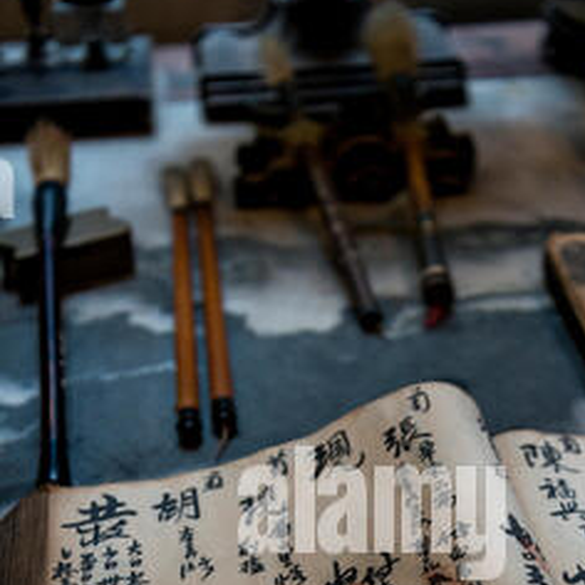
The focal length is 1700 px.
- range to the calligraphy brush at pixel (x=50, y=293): 35.0 in
